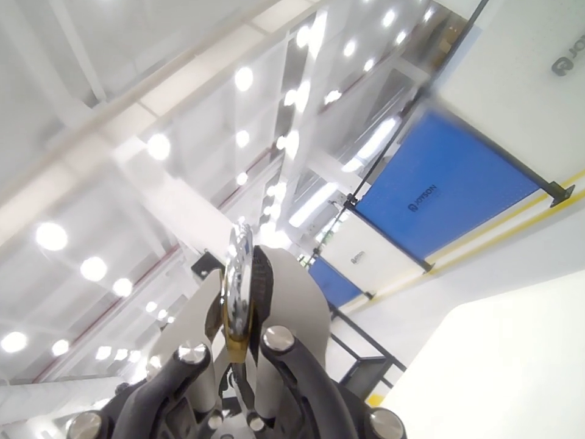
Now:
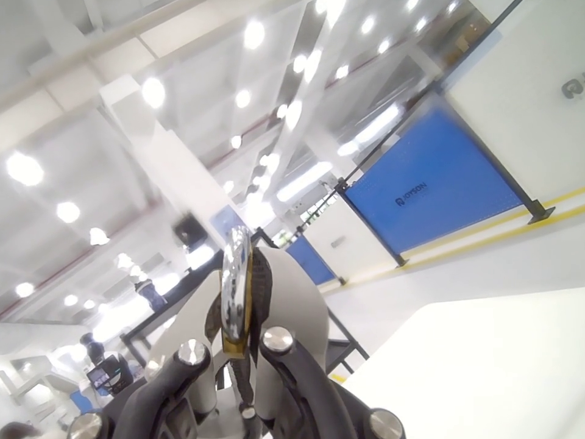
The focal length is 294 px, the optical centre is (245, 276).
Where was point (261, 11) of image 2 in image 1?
[246, 57]
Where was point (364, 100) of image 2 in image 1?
[358, 117]
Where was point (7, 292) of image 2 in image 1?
[44, 353]
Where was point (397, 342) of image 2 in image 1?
[431, 350]
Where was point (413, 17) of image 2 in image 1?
[392, 32]
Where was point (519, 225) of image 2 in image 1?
[541, 210]
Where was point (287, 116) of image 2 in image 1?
[287, 147]
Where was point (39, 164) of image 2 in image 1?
[63, 229]
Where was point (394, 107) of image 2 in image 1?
[390, 119]
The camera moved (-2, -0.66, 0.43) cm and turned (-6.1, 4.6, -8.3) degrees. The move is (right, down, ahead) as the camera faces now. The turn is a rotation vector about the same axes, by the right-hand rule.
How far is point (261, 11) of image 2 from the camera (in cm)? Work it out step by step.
Same point in image 1: (246, 57)
Lens distortion: too large to triangulate
Depth by eye ≈ 278.7 cm
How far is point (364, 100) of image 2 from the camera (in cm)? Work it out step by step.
Same point in image 1: (358, 117)
Lens distortion: small
With the camera's turn undone = (358, 117) rotated by (6.1, -4.6, 8.3) degrees = (362, 97)
Shift in y = 97 - 100 = -3 px, too small to triangulate
Depth by eye ≈ 530.7 cm
